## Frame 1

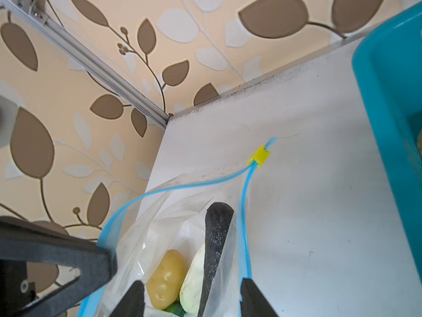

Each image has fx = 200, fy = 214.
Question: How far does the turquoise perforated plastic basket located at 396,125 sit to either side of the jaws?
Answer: Right by 6.2 in

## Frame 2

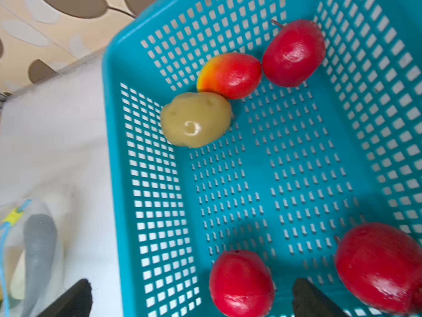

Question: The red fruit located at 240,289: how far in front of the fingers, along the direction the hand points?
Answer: 2.2 in

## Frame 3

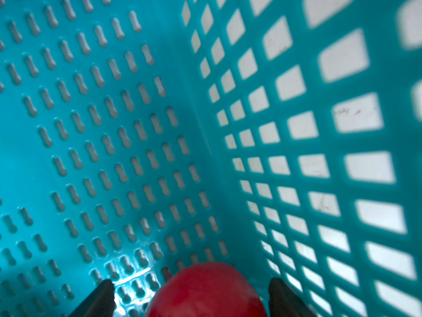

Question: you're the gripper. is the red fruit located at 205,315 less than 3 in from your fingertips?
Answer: Yes

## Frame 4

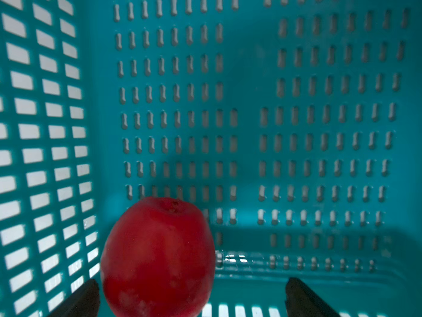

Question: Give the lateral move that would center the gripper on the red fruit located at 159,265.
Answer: Left by 0.5 in

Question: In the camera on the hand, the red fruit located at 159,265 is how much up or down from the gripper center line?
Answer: Up by 0.6 in

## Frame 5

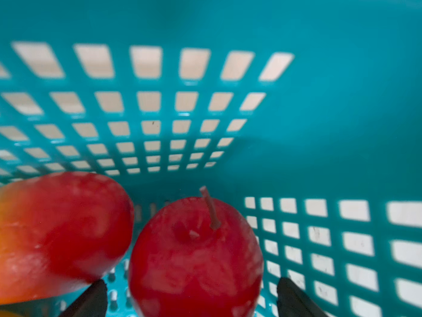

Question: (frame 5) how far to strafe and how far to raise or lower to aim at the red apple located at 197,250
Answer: Right by 0.1 in and up by 1.0 in

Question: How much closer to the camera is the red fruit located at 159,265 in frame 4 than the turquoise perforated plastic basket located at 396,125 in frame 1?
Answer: 2.6 in

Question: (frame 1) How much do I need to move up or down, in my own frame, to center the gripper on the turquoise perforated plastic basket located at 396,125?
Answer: Up by 2.0 in

